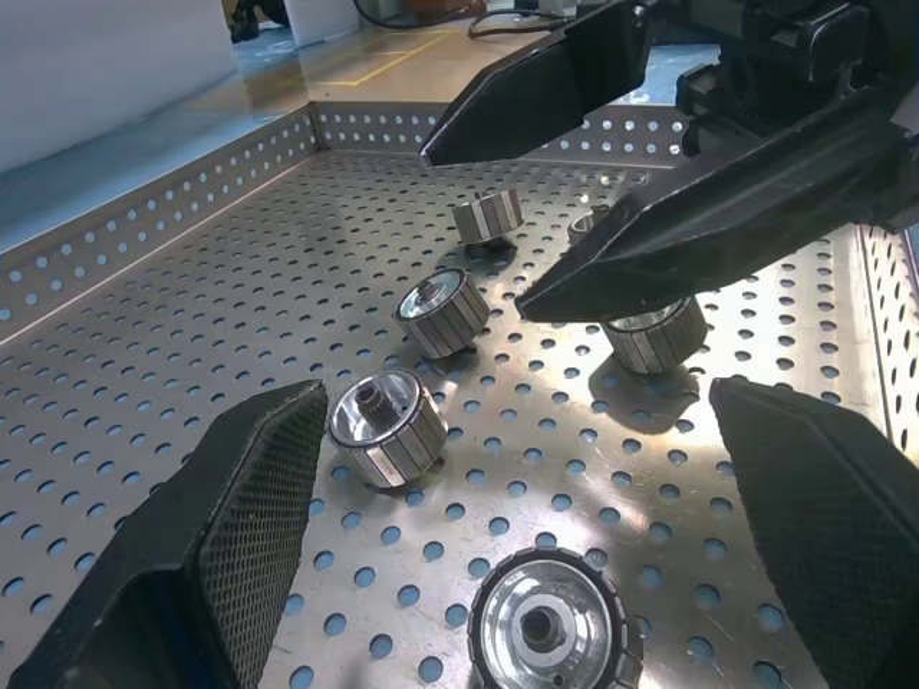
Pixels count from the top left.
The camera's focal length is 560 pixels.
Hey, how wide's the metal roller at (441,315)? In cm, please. about 3.3 cm
